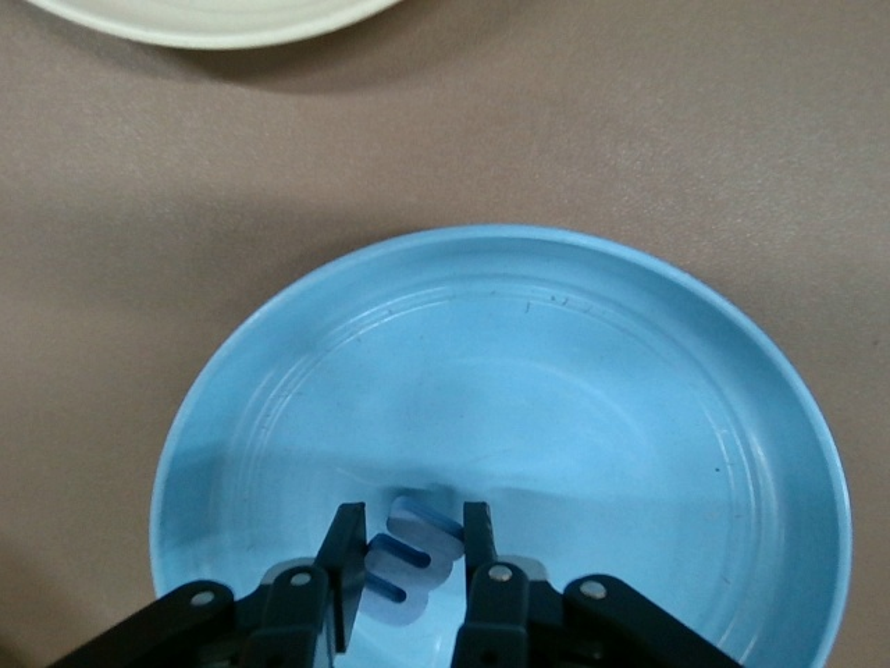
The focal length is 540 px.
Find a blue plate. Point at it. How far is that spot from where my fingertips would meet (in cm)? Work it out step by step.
Where the fingertips would meet: at (412, 532), depth ~ 16.4 cm
Blue plate: at (554, 376), depth ~ 16.2 cm
Forward = object depth - fingertip depth = 16.2 - 16.4 = -0.2 cm
Right of the fingertips ~ 4.3 cm
Down from the fingertips ~ -4.8 cm
Total distance = sqrt(forward**2 + right**2 + down**2) = sqrt((-0.2)**2 + 4.3**2 + (-4.8)**2) = 6.4 cm
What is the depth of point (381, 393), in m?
0.164
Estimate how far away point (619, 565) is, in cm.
17.4
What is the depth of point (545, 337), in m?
0.158
